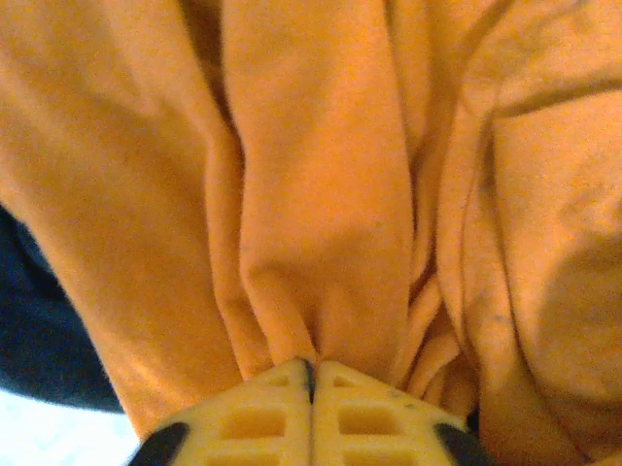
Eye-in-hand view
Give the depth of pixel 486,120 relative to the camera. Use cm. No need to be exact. about 10 cm
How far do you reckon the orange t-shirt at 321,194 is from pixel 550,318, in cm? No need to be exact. about 7 cm
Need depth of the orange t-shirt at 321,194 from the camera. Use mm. about 105 mm
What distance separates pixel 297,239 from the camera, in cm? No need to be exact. about 11 cm
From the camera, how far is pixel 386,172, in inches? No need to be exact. about 4 in
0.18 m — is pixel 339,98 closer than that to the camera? yep
